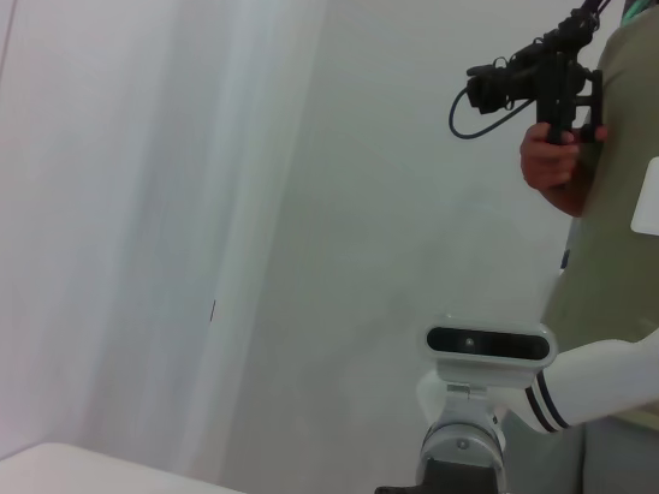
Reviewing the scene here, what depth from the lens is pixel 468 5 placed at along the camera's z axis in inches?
61.27

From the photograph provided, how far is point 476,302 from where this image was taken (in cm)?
156.9

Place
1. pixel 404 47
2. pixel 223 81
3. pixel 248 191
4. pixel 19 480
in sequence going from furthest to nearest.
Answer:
pixel 404 47
pixel 248 191
pixel 223 81
pixel 19 480

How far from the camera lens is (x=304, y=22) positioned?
1404 mm

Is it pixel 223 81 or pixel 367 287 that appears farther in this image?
pixel 367 287

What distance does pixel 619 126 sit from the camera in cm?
89.5

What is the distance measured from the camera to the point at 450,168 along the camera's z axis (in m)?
1.570

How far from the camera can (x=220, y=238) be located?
1.230 meters

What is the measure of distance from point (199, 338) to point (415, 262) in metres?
0.537

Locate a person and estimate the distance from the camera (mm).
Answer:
[645,210], 815 mm

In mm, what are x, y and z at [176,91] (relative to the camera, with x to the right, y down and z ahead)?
(-194, -196, 934)

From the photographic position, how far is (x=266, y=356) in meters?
1.551

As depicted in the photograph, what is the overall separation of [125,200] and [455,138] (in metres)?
0.875

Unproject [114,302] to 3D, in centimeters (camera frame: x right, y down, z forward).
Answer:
(-26.6, 6.9, 91.0)

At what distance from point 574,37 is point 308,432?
3.358 ft

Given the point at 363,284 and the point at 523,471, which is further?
the point at 363,284

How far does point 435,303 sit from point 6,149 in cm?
107.7

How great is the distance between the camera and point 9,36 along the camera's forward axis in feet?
1.997
